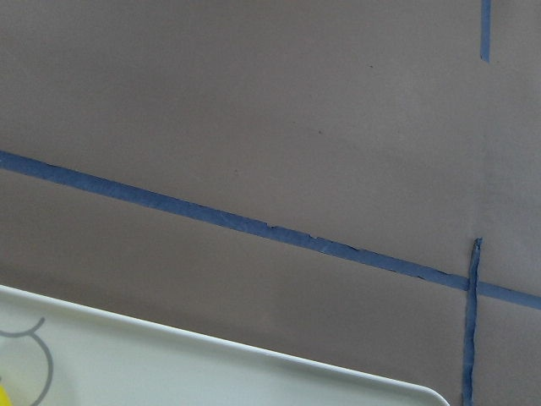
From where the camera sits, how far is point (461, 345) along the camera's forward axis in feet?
0.930

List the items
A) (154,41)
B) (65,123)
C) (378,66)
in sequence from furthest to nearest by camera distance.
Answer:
1. (378,66)
2. (154,41)
3. (65,123)

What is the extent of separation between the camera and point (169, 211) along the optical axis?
243 millimetres

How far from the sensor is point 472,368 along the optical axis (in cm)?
28.2

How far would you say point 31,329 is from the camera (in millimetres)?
206

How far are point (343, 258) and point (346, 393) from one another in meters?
0.085

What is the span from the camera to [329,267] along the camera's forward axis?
26.6cm

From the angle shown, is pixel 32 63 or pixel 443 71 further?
pixel 443 71

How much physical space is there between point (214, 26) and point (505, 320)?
309 millimetres

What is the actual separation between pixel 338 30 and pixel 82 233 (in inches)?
9.49

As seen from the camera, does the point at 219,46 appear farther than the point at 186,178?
Yes

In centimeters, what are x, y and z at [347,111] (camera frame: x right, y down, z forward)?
(5.8, -7.1, 29.9)

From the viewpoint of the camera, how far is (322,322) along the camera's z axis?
0.256 meters

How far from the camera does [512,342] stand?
11.70 inches

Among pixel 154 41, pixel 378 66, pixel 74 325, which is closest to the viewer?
pixel 74 325

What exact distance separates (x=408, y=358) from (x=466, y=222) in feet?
0.381

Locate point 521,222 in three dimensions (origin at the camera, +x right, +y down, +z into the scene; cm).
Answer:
(20.8, 1.4, 32.6)

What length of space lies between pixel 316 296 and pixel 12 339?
17.4 centimetres

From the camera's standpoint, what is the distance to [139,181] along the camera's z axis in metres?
0.242

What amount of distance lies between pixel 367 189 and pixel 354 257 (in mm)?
52

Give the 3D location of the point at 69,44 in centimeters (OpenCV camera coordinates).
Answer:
(-12.7, -10.2, 24.8)

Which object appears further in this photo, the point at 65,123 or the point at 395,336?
the point at 395,336

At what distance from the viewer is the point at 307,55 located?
0.299m
